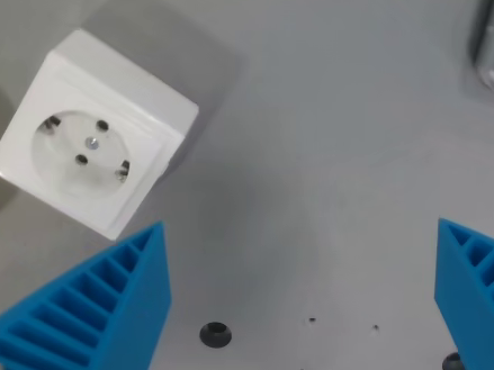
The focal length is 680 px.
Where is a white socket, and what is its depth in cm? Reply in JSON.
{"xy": [97, 127], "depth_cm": 29.6}
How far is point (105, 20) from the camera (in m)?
0.307
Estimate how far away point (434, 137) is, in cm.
33.3
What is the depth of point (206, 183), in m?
0.342
